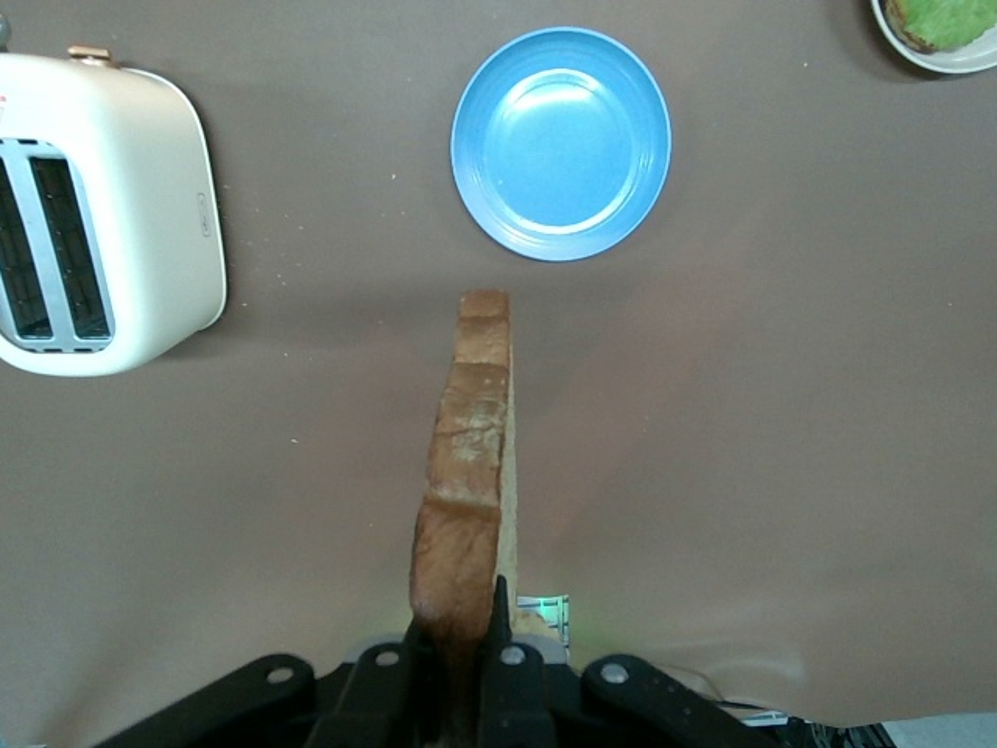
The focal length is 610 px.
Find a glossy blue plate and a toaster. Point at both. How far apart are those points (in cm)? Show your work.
Glossy blue plate: pixel (563, 131), depth ~ 55.1 cm
Toaster: pixel (112, 264), depth ~ 42.2 cm
Difference across the image ~ 36.1 cm
Depth difference = 55.1 - 42.2 = 12.9 cm
Straight-line distance = sqrt(difference across the image**2 + depth difference**2) = sqrt(36.1**2 + 12.9**2) = 38.3 cm
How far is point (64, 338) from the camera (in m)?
0.444
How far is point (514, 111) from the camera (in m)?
0.542
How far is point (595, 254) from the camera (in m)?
0.596
